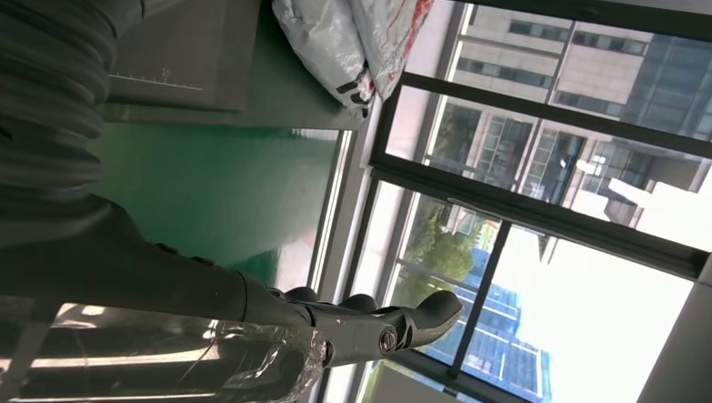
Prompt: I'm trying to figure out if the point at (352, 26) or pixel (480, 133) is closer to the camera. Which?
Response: the point at (352, 26)

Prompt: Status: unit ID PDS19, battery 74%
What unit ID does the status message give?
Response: PDS19

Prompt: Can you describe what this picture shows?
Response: A tilted view past a black robotic hand shows a green surface, crumpled plastic packaging and large windows looking out on buildings and a tree.

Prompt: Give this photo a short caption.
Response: Robot hand near a bright window

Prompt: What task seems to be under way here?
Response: Unclear; nothing is being held

